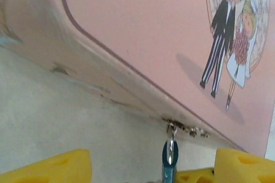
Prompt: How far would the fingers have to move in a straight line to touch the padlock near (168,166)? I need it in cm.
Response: 8.6 centimeters.

